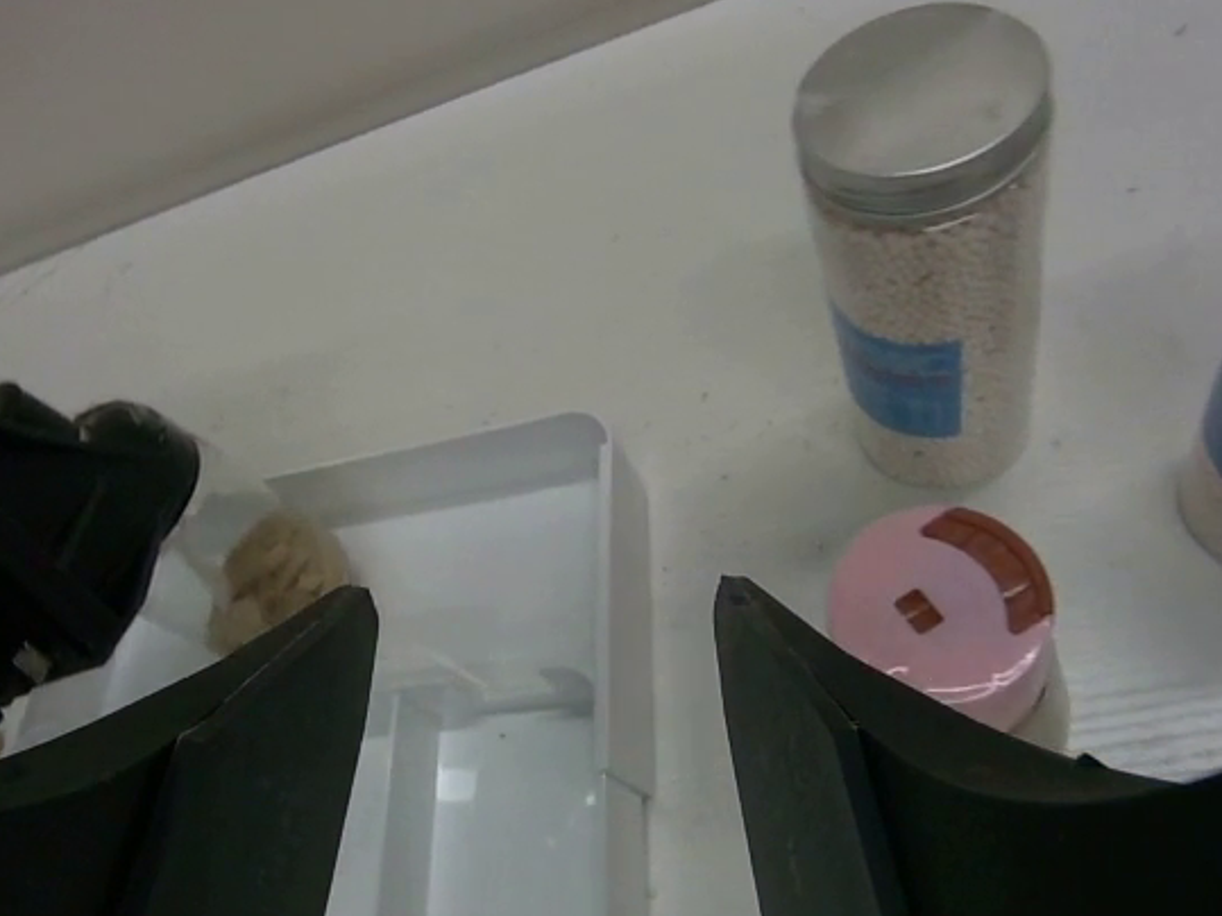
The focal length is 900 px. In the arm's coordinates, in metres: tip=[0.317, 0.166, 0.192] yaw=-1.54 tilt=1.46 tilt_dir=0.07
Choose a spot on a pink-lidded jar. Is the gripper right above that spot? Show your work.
Pink-lidded jar: pixel (939, 590)
Spot straight below the gripper: (767, 820)
Error right in the image ≈ 0.064 m
Error up in the image ≈ 0.019 m
Image right, in the arm's axes = (cos(yaw), sin(yaw)) = (cos(-1.54), sin(-1.54)) = (0.031, -1.000)
Image up, in the arm's axes = (-sin(yaw), cos(yaw)) = (1.000, 0.031)
Move = error right · image right + error up · image up = 0.064 · (0.031, -1.000) + 0.019 · (1.000, 0.031) = (0.021, -0.063) m
Target = tip + move = (0.317, 0.166) + (0.021, -0.063) = (0.338, 0.103) m
Distance to move = √(0.021² + (-0.063)²) = 0.066 m
Lined up (within 0.02 m)? 0.066 ≥ 0.02, so no
